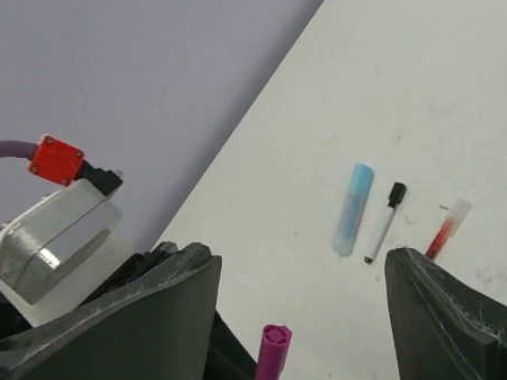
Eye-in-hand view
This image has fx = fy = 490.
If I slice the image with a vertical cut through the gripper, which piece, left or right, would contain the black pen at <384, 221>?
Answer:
Right
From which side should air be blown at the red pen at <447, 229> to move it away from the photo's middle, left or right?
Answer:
Left
